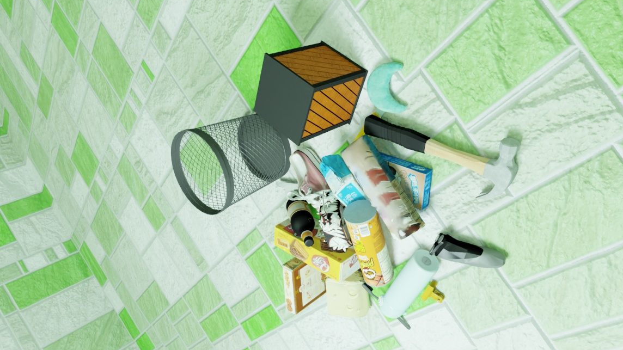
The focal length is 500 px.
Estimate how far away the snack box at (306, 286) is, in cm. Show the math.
Edge pixels: (295, 258), (295, 314)
Real span parallel to the image plane ≈ 15.1 cm
Span in the image = 314 - 258 = 56 px
Depth = focal length * real span / span in the image = 500 * 15.1 / 56 = 134.8 cm
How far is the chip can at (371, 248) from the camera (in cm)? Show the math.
Edge pixels: (355, 200), (383, 285)
Real span parallel to the image plane ≈ 20.5 cm
Span in the image = sqrt((383 - 355)^2 + (285 - 200)^2) = 89 px
Depth = focal length * real span / span in the image = 500 * 20.5 / 89 = 115.2 cm
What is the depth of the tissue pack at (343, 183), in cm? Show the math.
Edge pixels: (325, 156), (354, 201)
Real span parallel to the image plane ≈ 12.1 cm
Span in the image = sqrt((354 - 325)^2 + (201 - 156)^2) = 54 px
Depth = focal length * real span / span in the image = 500 * 12.1 / 54 = 112.0 cm
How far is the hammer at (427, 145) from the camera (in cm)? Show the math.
Edge pixels: (364, 131), (515, 156)
Real span parallel to the image plane ≈ 30.6 cm
Span in the image = sqrt((515 - 364)^2 + (156 - 131)^2) = 153 px
Depth = focal length * real span / span in the image = 500 * 30.6 / 153 = 100.0 cm
